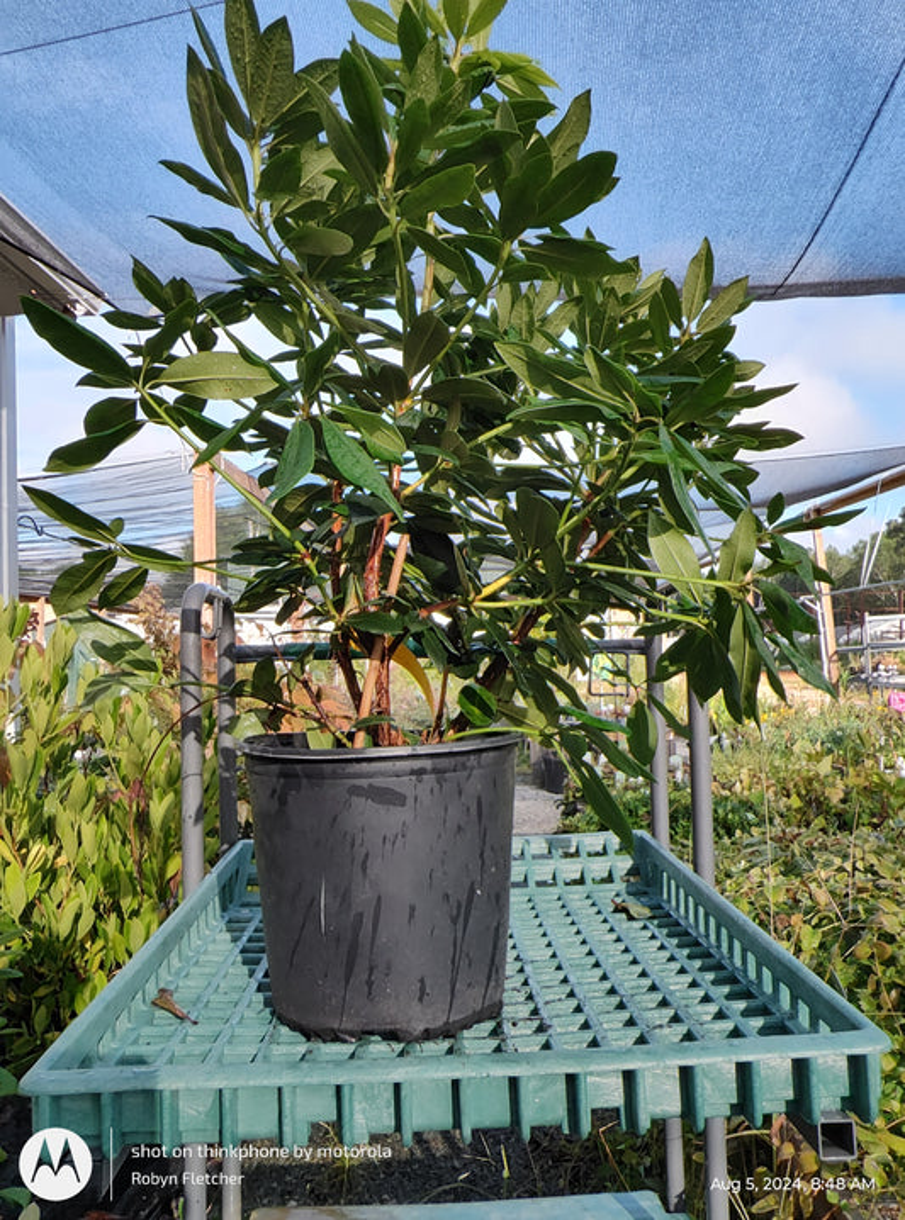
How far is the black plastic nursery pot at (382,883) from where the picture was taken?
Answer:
1.047 m
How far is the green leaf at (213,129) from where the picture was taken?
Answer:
0.925 m
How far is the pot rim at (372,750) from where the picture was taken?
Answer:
1.030 m
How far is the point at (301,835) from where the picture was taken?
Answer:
1.057 m
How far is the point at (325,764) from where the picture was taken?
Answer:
1.043 m
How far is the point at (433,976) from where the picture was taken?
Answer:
1.063 m
